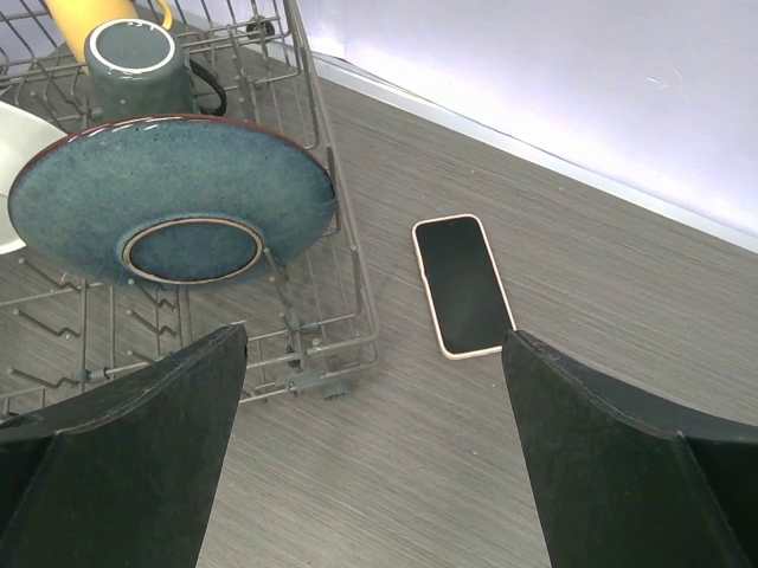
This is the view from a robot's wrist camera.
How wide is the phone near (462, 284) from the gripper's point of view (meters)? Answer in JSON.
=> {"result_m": 0.077}
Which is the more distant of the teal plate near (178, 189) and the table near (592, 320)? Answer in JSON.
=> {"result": "table"}
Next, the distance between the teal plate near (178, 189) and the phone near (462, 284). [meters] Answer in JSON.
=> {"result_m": 0.286}
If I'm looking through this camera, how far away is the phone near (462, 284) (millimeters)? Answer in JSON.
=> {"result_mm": 467}
